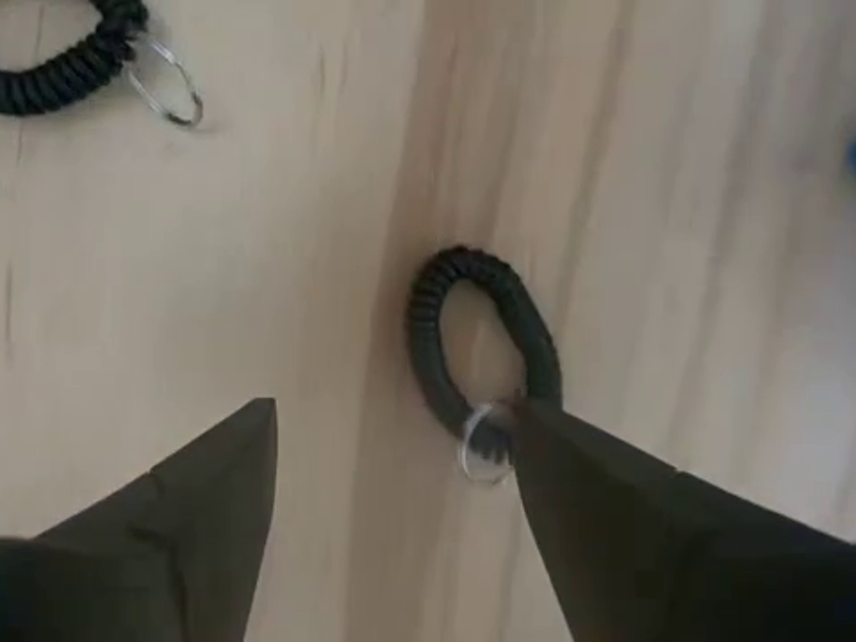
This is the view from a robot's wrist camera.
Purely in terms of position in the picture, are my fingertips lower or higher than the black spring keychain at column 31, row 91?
The fingertips are lower in the picture.
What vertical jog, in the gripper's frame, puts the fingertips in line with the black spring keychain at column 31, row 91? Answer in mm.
You'd move 60 mm up.
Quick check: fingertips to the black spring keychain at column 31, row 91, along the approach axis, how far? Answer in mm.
50 mm in the pointing direction.
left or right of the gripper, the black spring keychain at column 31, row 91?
Looks like left.
